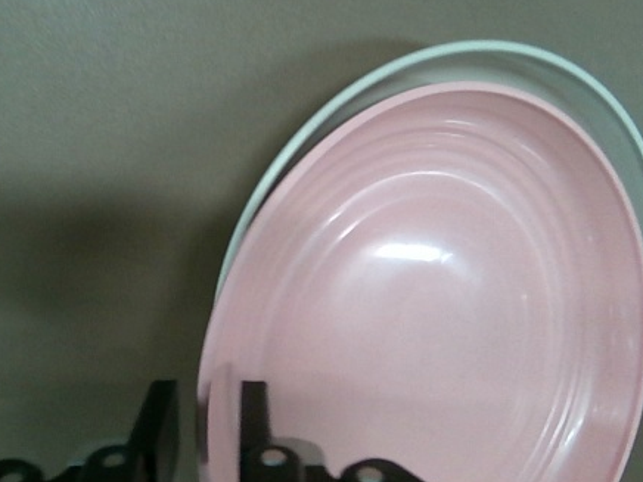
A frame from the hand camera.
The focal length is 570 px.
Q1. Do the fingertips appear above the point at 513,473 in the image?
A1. yes

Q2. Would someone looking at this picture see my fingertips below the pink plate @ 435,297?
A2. yes

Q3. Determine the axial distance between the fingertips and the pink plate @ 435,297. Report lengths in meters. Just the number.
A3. 0.030

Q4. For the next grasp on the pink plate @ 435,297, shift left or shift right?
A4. right

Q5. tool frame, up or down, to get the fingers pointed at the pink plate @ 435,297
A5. up

